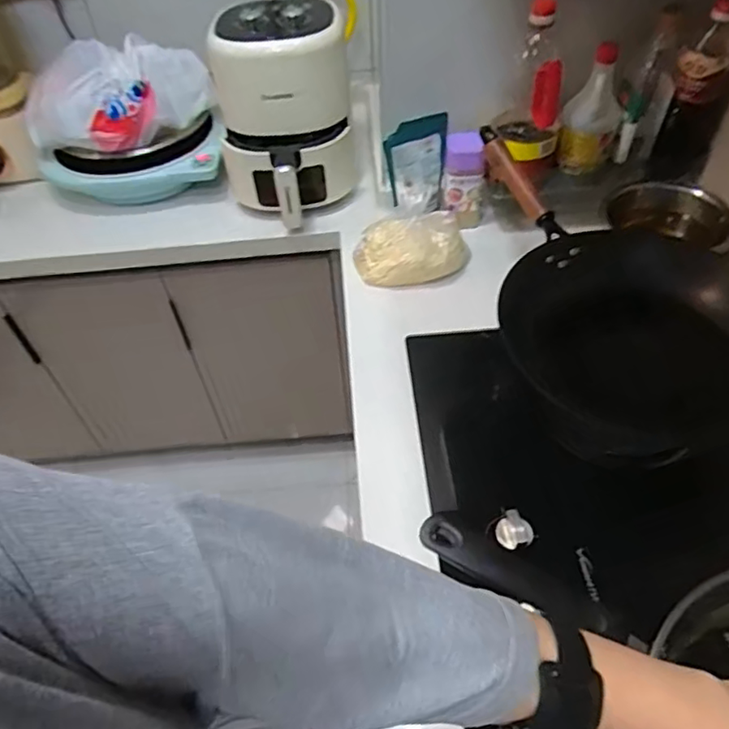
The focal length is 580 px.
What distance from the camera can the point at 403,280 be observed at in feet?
3.106

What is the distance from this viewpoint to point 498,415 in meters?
0.831

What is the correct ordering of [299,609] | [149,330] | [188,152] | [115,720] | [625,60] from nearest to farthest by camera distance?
[115,720]
[299,609]
[625,60]
[188,152]
[149,330]

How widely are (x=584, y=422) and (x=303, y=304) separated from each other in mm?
599

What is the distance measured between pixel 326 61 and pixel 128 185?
40.3 centimetres

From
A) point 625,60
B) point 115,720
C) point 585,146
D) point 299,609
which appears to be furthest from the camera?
point 585,146

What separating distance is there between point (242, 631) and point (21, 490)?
0.109 m

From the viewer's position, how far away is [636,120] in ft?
2.968

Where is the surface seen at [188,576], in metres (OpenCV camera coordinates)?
(-0.075, 0.091, 0.246)

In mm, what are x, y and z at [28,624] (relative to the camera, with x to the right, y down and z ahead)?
(-118, 91, 200)

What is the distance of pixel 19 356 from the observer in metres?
1.211

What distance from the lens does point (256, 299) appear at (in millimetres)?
1157

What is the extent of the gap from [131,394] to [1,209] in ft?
1.517

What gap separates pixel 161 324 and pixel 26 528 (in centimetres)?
104.1

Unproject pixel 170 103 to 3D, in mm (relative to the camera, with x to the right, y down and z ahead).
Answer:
(-352, -472, 1049)

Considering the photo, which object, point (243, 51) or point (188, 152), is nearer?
point (243, 51)

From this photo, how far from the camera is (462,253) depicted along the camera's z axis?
95.2cm

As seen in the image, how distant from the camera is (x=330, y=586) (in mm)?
293

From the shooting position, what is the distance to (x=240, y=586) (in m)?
0.257

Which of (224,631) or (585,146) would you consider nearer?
(224,631)

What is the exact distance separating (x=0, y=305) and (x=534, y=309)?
39.27 inches

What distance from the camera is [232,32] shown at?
0.907 metres
